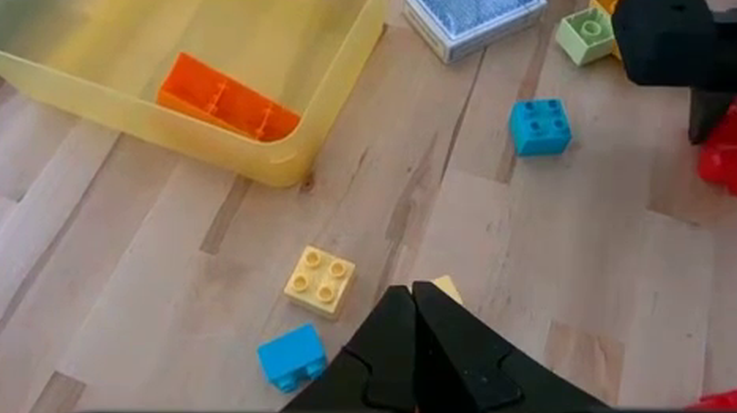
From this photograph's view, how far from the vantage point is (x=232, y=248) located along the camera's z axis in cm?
32.4

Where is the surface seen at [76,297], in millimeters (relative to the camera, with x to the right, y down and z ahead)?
(-180, 56, 311)

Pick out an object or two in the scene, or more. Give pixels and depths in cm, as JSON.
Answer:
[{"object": "yellow block", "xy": [322, 279], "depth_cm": 29.4}]

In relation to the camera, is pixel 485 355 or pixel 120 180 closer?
pixel 485 355

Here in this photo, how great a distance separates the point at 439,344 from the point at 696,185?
338mm

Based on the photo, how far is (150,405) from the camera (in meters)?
0.282

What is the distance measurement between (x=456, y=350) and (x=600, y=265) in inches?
10.92

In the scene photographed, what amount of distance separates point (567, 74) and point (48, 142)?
382 millimetres

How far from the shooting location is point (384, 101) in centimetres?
37.4

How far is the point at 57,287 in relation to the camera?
313 millimetres

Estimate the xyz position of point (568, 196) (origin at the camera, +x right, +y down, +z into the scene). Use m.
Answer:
(0.133, -0.007, 0.339)

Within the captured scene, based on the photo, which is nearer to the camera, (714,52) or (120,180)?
(714,52)

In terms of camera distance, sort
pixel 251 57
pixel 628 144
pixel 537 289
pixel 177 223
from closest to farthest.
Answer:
1. pixel 537 289
2. pixel 177 223
3. pixel 628 144
4. pixel 251 57

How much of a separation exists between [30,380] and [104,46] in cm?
25.3

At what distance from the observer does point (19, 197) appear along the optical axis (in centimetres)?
34.2

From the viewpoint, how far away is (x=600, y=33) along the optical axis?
373mm

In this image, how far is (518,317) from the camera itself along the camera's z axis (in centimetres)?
30.3

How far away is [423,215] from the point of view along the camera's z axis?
1.094ft
